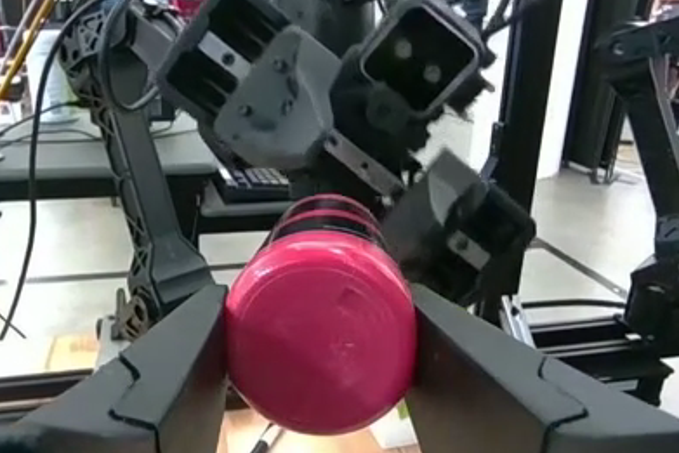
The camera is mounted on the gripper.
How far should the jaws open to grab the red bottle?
~3.0cm
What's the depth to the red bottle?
~8.9cm
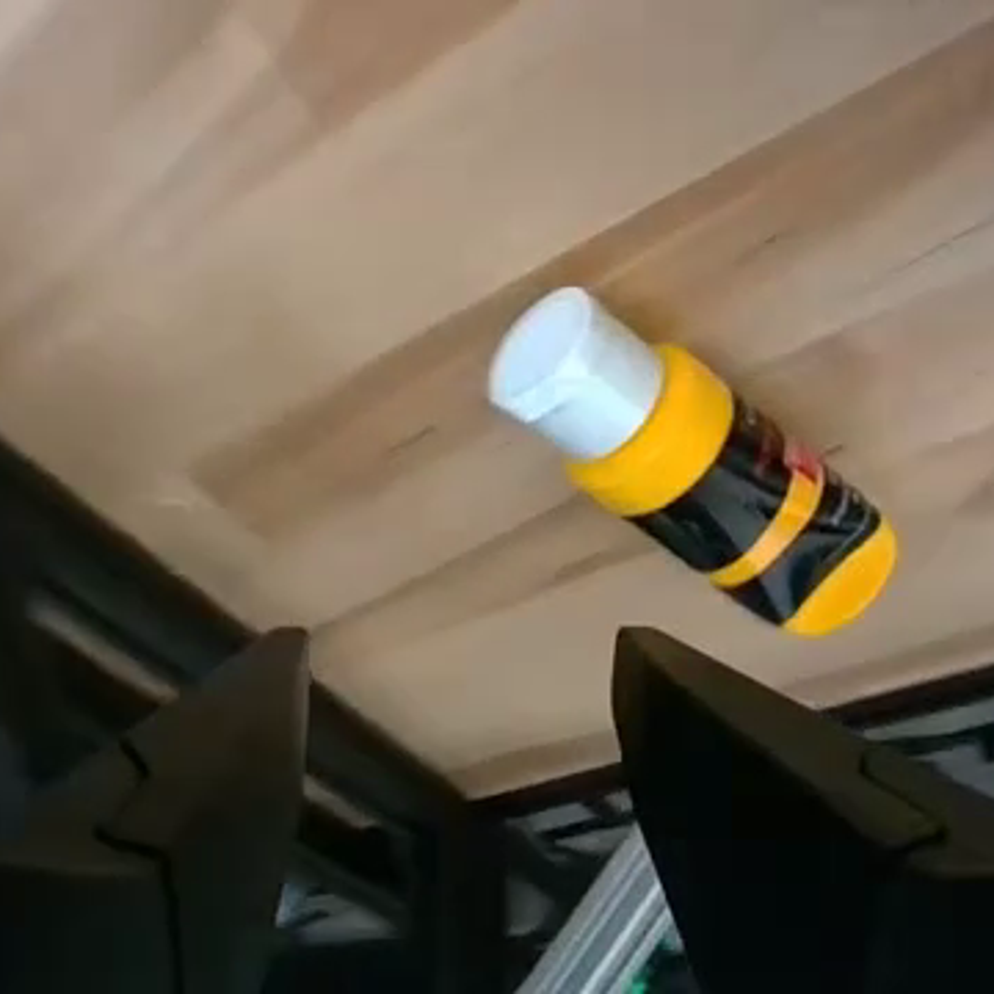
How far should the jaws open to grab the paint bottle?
~3.2cm
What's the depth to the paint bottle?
~17.3cm
